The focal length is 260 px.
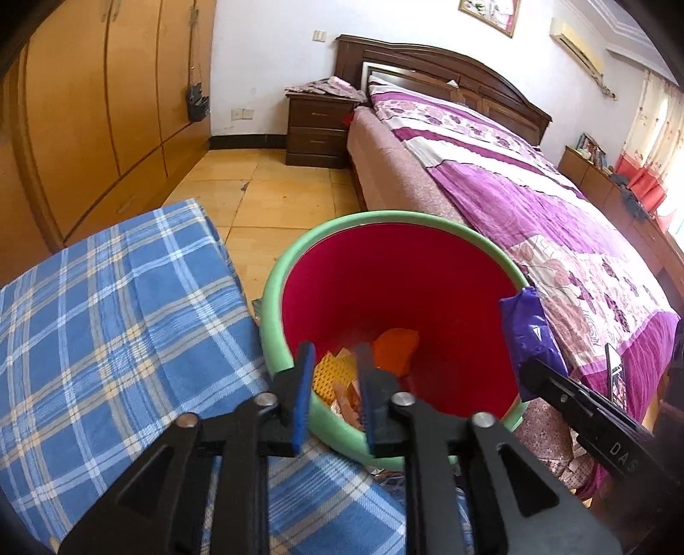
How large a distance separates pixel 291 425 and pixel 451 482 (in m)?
0.048

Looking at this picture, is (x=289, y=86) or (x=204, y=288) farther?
(x=289, y=86)

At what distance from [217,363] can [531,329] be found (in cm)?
21.5

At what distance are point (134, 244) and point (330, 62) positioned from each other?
1925mm

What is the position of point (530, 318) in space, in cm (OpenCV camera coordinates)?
(12.7, 2.4, 13.9)

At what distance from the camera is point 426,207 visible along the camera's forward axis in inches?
24.89

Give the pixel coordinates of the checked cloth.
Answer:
(107,324)

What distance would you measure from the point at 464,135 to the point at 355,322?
1421 mm

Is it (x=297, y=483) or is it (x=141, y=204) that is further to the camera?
(x=141, y=204)

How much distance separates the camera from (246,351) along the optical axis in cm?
17.7

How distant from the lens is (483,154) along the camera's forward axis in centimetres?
100.7

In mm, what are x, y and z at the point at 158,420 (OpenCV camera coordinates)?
(-120, 93, 127)

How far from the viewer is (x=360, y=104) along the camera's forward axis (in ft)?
4.760

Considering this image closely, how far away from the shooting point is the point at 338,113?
1.417m

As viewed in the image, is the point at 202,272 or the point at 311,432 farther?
the point at 202,272

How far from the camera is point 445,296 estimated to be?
1.022ft

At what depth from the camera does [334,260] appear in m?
0.269

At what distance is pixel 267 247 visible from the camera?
43.13 inches
